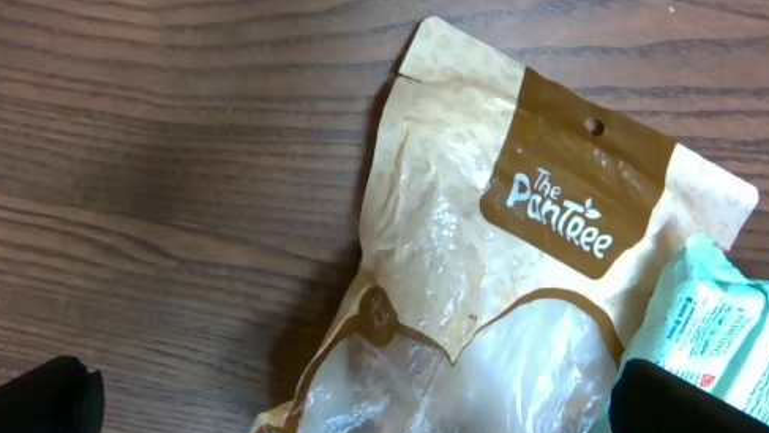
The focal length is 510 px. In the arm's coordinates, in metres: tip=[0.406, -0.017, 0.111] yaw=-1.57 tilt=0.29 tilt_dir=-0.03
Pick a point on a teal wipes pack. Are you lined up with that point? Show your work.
Teal wipes pack: pixel (738, 332)
Spot straight below the gripper: (333, 242)
Error right in the picture ≈ 0.144 m
Error up in the picture ≈ -0.024 m
Picture right, in the arm's axes = (cos(yaw), sin(yaw)) = (cos(-1.57), sin(-1.57)) = (0.001, -1.000)
Picture up, in the arm's axes = (-sin(yaw), cos(yaw)) = (1.000, 0.001)
Move = error right × picture right + error up × picture up = 0.144 × (0.001, -1.000) + (-0.024) × (1.000, 0.001) = (-0.024, -0.144) m
New position = tip + move = (0.406, -0.017) + (-0.024, -0.144) = (0.382, -0.161) m
Distance to move = √((-0.024)² + (-0.144)²) = 0.146 m
Lined up (within 0.02 m)? 0.146 ≥ 0.02, so no
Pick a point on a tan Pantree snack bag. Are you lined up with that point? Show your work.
Tan Pantree snack bag: pixel (537, 203)
Spot straight below the gripper: (333, 242)
Error right in the picture ≈ 0.072 m
Error up in the picture ≈ 0.021 m
Picture right, in the arm's axes = (cos(yaw), sin(yaw)) = (cos(-1.57), sin(-1.57)) = (0.001, -1.000)
Picture up, in the arm's axes = (-sin(yaw), cos(yaw)) = (1.000, 0.001)
Move = error right × picture right + error up × picture up = 0.072 × (0.001, -1.000) + 0.021 × (1.000, 0.001) = (0.021, -0.072) m
New position = tip + move = (0.406, -0.017) + (0.021, -0.072) = (0.427, -0.089) m
Distance to move = √(0.021² + (-0.072)²) = 0.075 m
Lined up (within 0.02 m)? 0.075 ≥ 0.02, so no
